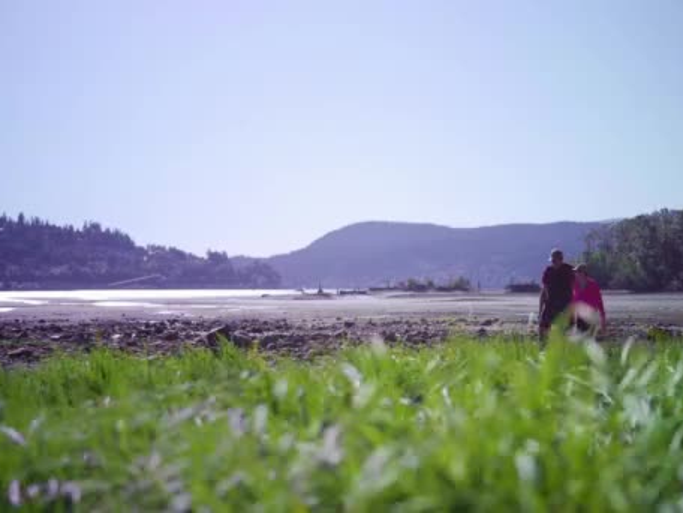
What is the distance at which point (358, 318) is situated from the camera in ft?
106

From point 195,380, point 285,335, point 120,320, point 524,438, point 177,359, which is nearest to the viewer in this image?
point 524,438

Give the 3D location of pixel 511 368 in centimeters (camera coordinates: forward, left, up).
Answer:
(487, -115, -75)

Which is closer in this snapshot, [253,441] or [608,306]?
[253,441]

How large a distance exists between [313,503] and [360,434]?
0.61 m

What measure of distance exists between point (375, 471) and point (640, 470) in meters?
1.11

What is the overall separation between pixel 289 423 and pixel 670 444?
1.89m

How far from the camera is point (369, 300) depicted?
6350 centimetres

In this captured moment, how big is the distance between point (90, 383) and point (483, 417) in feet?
13.3

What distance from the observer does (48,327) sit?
24.4 m

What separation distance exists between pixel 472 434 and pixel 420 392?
1.87m

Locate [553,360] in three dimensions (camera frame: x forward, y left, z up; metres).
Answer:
(3.52, -1.04, -0.51)

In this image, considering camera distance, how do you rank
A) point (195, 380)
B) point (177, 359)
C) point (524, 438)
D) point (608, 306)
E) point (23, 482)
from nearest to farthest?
1. point (524, 438)
2. point (23, 482)
3. point (195, 380)
4. point (177, 359)
5. point (608, 306)

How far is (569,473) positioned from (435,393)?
1759 millimetres

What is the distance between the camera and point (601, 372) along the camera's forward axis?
378 cm

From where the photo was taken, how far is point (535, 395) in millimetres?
3309

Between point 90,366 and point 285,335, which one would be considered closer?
point 90,366

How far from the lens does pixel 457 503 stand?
2568mm

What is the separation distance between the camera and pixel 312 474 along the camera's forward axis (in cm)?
277

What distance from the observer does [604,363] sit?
12.6 feet

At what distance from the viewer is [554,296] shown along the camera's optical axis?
480 inches

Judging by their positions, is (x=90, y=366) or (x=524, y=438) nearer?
(x=524, y=438)

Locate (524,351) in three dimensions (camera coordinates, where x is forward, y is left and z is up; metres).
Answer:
(6.72, -1.71, -0.89)
